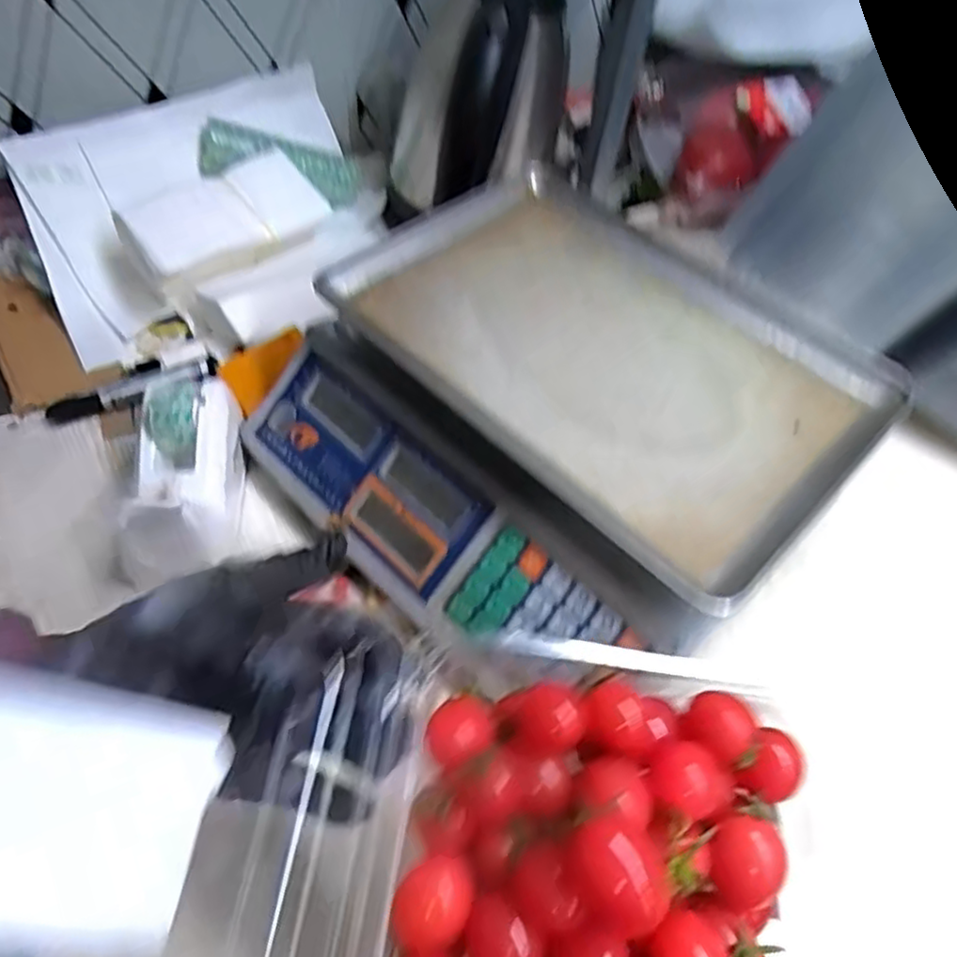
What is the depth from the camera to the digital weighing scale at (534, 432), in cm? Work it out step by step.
Edges: (315, 276), (791, 546)
Real size across the line of sight ≈ 36.5 cm
Apparent size = √((791 - 315)² + (546 - 276)²) = 547 px
Focal length ≈ 690 px
Depth = focal length × real size / apparent size = 690 × 36.5 / 547 = 46.0 cm
